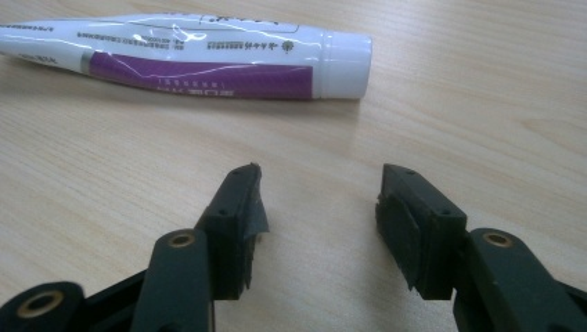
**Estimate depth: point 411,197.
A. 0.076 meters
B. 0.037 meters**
A.

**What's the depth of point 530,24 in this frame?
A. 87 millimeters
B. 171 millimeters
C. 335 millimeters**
B.

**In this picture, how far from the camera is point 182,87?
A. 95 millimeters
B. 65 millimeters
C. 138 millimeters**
C.

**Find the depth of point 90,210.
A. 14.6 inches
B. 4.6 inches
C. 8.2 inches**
B.

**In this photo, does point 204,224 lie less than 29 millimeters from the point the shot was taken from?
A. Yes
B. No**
B.

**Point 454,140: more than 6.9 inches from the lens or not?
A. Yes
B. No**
B.

